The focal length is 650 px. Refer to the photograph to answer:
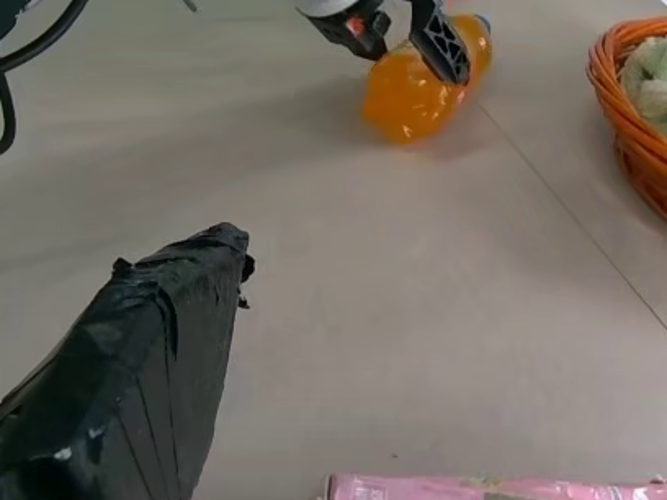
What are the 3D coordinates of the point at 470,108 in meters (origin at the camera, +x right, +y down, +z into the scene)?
(0.101, -0.104, 0.459)

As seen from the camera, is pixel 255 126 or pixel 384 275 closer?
pixel 384 275

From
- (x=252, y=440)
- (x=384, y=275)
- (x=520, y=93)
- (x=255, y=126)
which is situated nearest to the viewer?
(x=252, y=440)

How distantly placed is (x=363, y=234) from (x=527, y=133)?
173mm

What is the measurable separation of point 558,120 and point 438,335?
23.7 centimetres

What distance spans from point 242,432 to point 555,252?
0.21 metres

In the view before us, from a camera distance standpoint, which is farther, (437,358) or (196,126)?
(196,126)

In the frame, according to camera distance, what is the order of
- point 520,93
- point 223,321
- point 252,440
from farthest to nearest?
point 520,93
point 252,440
point 223,321

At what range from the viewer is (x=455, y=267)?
1.164ft

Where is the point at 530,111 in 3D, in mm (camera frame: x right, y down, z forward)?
(150, -105, 471)

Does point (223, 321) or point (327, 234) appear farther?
point (327, 234)

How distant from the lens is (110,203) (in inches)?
13.37

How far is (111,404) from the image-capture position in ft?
0.20

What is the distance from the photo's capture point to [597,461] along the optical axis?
0.952ft

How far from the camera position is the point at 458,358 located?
0.32 meters

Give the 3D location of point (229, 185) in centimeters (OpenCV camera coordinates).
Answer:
(-5.7, -3.6, 36.4)

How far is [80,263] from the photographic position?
313 millimetres

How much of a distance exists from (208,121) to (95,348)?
34.3 cm

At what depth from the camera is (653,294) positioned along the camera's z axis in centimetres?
36.8

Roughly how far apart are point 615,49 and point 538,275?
0.672 ft

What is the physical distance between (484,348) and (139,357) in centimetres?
27.5

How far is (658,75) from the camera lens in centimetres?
41.9

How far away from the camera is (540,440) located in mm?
293
